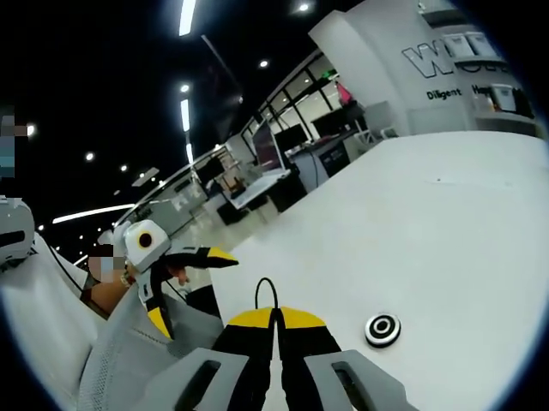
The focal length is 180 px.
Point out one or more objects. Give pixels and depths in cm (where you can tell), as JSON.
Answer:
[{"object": "wheel", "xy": [383, 329], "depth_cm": 14.4}, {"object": "ring", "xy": [265, 295]}]

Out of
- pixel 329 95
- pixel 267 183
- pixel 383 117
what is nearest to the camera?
pixel 267 183

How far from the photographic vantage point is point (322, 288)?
0.907 feet

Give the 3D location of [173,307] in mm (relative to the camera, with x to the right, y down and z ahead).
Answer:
(-193, 169, 271)

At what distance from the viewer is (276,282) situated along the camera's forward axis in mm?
349

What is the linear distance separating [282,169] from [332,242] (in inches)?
16.88

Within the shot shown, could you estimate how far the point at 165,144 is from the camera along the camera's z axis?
3443 millimetres

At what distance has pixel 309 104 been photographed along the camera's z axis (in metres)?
3.468

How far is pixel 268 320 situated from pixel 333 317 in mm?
179

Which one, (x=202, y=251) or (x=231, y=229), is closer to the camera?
(x=202, y=251)

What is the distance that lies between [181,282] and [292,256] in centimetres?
24.2

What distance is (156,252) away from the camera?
233 millimetres

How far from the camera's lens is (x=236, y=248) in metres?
0.604

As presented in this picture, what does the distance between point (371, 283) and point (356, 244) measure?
0.347 feet

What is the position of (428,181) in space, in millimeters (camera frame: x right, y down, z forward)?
(393, -94, 340)

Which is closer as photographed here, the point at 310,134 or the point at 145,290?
the point at 145,290

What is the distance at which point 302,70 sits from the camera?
2901 millimetres

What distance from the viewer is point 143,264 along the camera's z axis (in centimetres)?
21.3
